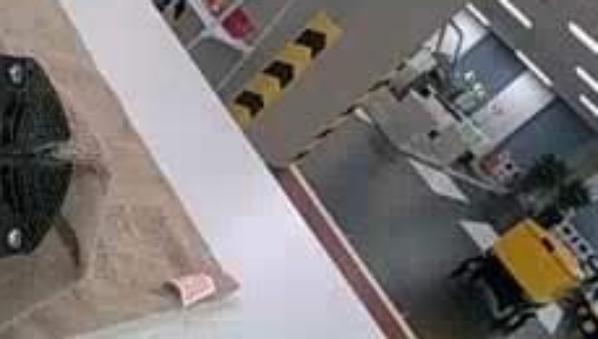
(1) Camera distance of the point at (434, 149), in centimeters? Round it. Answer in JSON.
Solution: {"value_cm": 775}
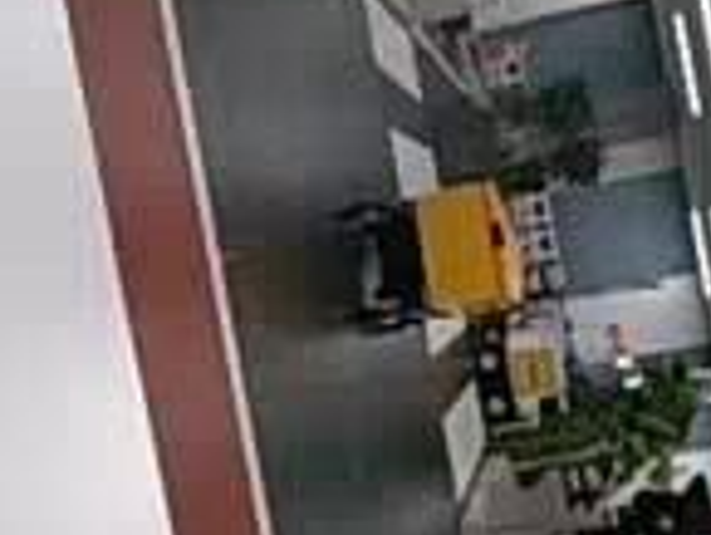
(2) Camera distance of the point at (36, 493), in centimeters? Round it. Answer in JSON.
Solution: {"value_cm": 44}
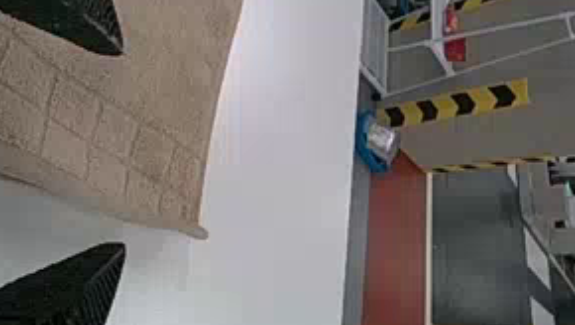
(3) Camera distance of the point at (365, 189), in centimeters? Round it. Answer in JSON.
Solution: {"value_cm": 234}
